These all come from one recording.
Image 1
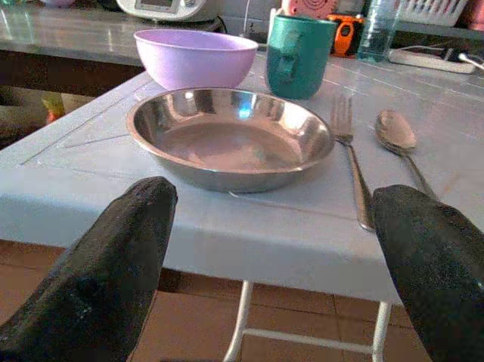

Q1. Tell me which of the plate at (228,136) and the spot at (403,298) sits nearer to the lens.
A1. The spot at (403,298).

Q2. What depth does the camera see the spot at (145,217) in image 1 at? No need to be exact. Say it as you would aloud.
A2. Eight centimetres.

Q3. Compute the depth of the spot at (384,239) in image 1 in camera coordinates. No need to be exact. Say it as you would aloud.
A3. Nine centimetres.

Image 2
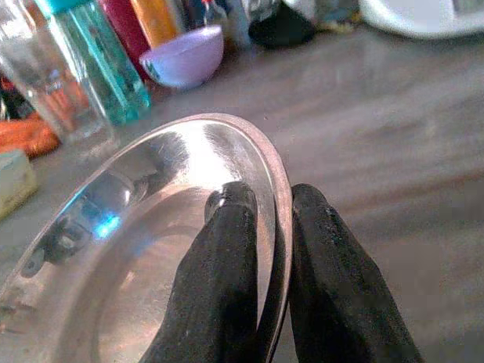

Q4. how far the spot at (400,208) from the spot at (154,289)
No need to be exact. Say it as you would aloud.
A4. Twelve centimetres.

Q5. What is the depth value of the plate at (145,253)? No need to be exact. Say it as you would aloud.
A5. Seventeen centimetres.

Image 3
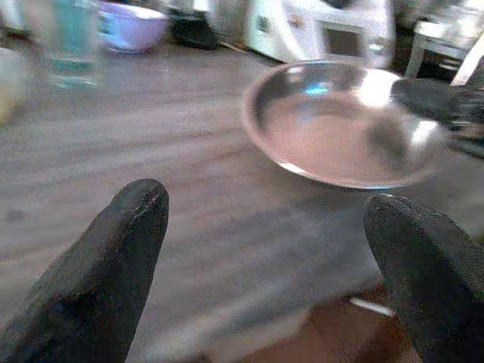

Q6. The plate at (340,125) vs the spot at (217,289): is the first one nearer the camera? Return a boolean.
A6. False

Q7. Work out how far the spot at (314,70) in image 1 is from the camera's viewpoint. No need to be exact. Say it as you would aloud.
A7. Thirty-eight centimetres.

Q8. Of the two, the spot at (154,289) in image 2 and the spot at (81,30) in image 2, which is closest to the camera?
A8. The spot at (154,289) in image 2.

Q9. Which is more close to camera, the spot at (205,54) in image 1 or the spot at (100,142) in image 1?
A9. The spot at (100,142) in image 1.

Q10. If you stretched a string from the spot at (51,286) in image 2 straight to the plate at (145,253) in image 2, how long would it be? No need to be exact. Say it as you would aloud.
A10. Five centimetres.

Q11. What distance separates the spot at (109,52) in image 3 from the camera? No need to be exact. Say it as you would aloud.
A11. Forty-four centimetres.

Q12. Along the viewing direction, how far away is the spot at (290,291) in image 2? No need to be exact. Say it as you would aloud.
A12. Seven centimetres.

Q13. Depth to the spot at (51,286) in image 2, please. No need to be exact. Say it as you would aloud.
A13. Seventeen centimetres.

